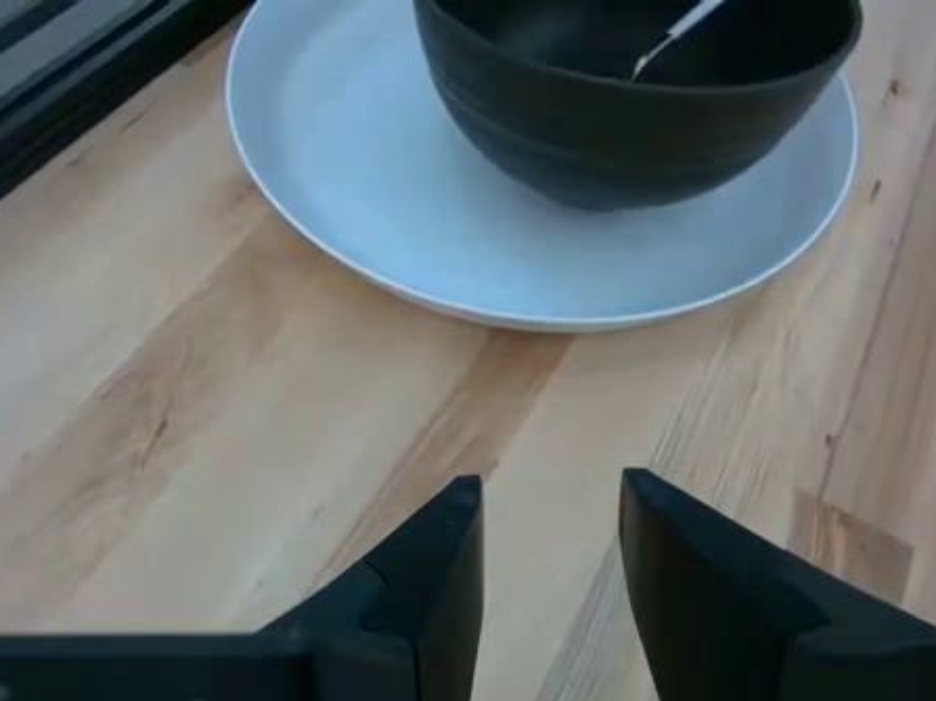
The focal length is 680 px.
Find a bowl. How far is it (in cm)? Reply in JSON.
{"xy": [612, 143], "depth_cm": 19.7}
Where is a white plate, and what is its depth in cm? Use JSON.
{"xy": [365, 166], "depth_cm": 27.3}
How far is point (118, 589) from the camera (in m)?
0.194
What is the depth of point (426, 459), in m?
0.219
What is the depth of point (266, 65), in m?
0.278
